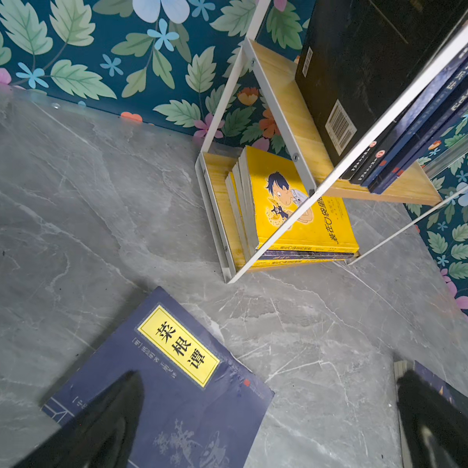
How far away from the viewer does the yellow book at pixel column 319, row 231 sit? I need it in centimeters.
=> 41.7 cm
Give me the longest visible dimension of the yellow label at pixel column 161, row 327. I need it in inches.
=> 3.6 in
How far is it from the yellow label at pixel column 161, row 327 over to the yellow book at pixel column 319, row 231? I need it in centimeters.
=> 25.7 cm
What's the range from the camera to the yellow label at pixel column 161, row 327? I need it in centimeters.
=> 28.2 cm
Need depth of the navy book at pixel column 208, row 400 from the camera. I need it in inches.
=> 11.0 in
